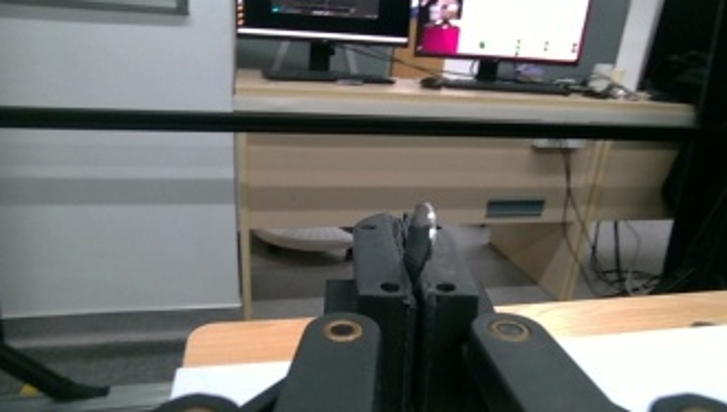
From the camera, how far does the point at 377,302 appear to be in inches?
3.15

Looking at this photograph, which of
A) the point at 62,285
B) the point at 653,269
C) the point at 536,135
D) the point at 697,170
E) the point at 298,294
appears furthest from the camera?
the point at 653,269

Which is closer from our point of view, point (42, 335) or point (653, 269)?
point (42, 335)

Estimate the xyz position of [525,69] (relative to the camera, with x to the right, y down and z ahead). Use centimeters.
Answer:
(63.1, -53.2, 190.9)

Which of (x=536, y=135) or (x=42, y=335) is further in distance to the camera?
(x=42, y=335)

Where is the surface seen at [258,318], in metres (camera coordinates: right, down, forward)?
(-0.340, 0.365, 1.529)

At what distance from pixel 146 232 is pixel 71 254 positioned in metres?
0.208

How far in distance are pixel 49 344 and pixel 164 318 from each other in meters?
0.323

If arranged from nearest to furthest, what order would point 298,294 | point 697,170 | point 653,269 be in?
point 697,170 → point 298,294 → point 653,269

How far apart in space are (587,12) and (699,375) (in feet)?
5.611

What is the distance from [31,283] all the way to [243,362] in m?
1.196

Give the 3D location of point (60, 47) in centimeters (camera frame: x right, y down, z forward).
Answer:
(-71.6, -37.4, 111.7)

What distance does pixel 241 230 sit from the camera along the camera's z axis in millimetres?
1402

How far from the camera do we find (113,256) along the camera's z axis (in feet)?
4.291

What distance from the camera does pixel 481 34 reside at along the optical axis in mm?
1759

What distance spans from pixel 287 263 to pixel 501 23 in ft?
3.976

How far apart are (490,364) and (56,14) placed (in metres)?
1.344

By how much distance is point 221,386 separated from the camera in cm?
34.7

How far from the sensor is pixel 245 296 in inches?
57.28

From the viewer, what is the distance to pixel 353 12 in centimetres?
161.9

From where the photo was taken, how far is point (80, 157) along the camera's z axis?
120.5 cm

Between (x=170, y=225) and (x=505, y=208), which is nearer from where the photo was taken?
(x=170, y=225)

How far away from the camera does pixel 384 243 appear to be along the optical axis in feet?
0.331
